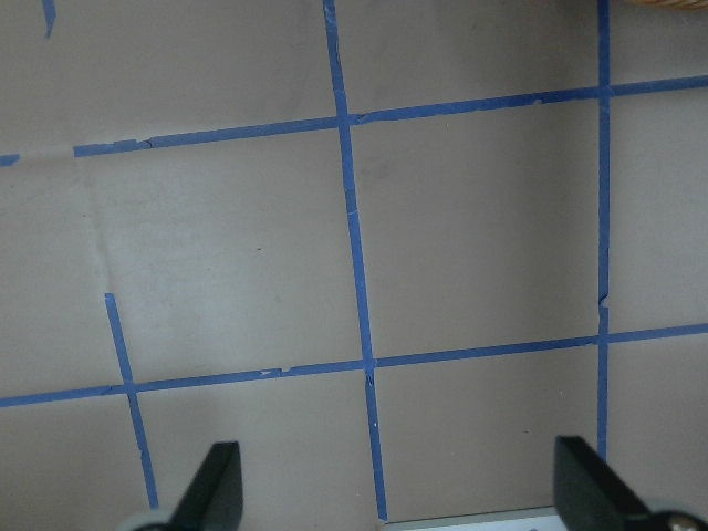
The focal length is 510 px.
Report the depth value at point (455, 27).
44.9 centimetres
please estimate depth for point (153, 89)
45.9 centimetres
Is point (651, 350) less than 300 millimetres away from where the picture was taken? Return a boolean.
False
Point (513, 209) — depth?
48.6 centimetres
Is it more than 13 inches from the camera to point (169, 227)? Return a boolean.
True
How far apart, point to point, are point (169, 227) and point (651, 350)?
49.1 centimetres
